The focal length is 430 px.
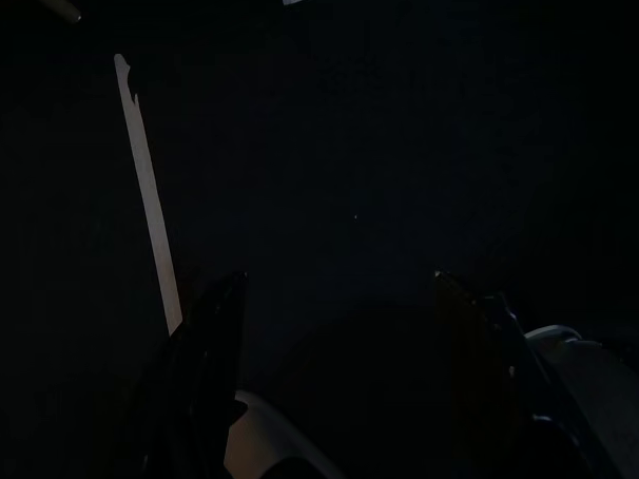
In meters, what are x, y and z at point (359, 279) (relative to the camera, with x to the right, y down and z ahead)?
(0.060, 0.060, 0.651)

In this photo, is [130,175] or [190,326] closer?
[190,326]

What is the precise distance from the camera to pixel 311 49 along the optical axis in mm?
678

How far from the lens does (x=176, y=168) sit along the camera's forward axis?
719 millimetres

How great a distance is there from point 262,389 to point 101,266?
358 mm

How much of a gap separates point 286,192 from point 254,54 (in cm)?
23.3

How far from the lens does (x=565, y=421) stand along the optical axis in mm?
62

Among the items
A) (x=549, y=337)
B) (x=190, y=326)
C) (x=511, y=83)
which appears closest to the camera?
(x=190, y=326)

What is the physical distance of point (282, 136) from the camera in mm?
683

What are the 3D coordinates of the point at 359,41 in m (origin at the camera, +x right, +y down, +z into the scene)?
(0.061, -0.308, 0.664)

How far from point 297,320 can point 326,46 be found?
43.1cm

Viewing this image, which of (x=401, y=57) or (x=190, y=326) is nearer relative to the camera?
(x=190, y=326)

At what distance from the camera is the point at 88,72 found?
758 millimetres

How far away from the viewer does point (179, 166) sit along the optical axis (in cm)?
71.8

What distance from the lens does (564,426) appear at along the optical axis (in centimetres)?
6.2

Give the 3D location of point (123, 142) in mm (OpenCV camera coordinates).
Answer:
(-340, -168, 744)

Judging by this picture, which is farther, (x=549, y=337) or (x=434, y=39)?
(x=434, y=39)

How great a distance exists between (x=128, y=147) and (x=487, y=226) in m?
0.605

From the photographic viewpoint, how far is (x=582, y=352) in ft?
0.730

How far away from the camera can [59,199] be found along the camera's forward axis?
0.770m

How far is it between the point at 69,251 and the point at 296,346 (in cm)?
45.0

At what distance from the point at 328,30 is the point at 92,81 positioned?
428 millimetres

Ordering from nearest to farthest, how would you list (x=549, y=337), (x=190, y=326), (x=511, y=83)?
(x=190, y=326)
(x=549, y=337)
(x=511, y=83)
